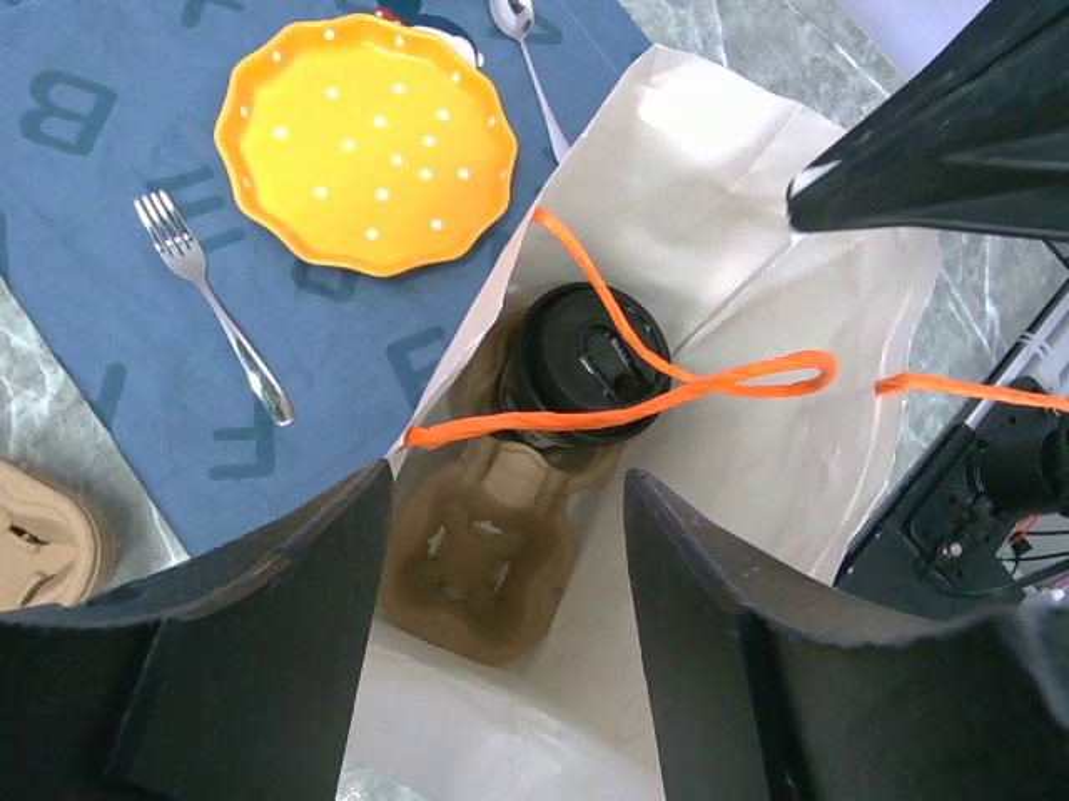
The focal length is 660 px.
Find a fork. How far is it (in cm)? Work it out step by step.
Position in the image: (176, 242)
Edge pixels: (146, 195), (286, 424)
Span in pixels = √((286 - 146)² + (424 - 195)²) = 268 px
True span ≈ 17.4 cm
Distance = focal length × true span / span in pixels = 660 × 17.4 / 268 = 42.9 cm
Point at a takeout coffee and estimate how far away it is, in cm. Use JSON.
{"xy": [573, 362], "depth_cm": 32.6}
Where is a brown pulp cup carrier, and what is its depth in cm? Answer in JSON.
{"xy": [57, 549], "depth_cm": 33.2}
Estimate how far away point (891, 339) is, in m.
0.222
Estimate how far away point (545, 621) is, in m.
0.379
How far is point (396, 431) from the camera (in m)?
0.423
